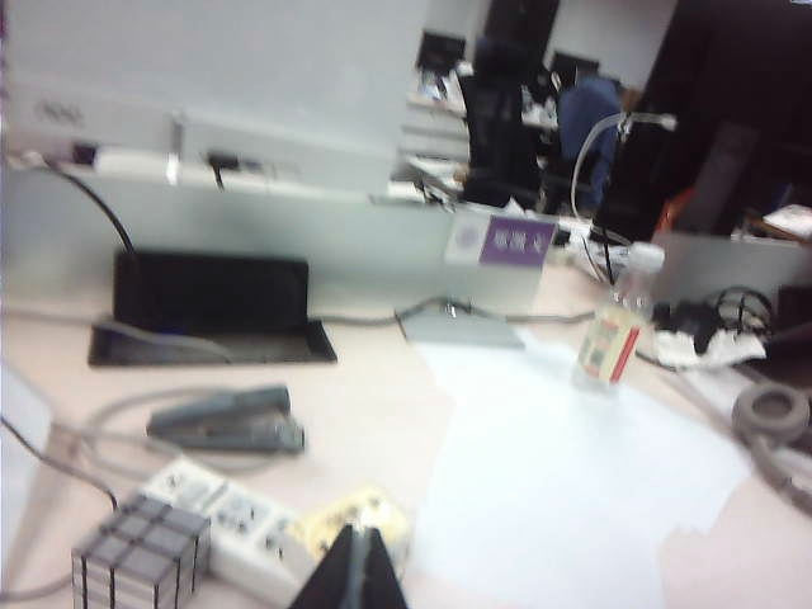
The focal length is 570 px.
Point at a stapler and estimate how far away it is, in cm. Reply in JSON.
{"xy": [251, 421], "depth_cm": 52.6}
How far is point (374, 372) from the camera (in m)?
0.692
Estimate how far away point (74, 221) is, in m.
0.649
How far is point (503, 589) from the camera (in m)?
0.445
